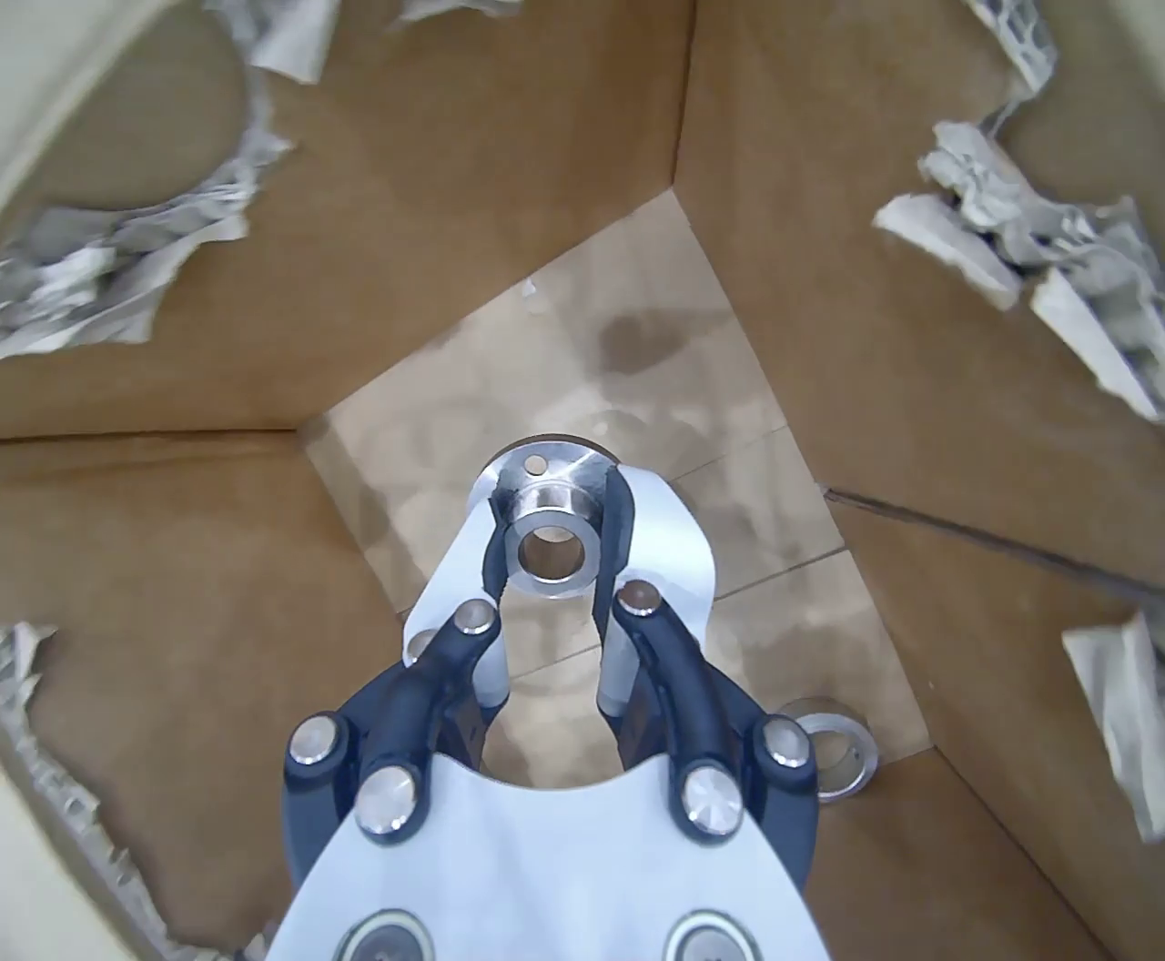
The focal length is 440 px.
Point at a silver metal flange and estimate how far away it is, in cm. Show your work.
Position in the image: (548, 481)
Edge pixels: (523, 591), (551, 435)
Apparent size = √((551 - 523)² + (591 - 435)²) = 158 px
Real size ≈ 4.6 cm
Distance = focal length · real size / apparent size = 440 · 4.6 / 158 = 12.8 cm
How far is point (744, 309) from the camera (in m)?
0.182
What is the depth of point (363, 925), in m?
0.045
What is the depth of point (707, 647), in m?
0.218
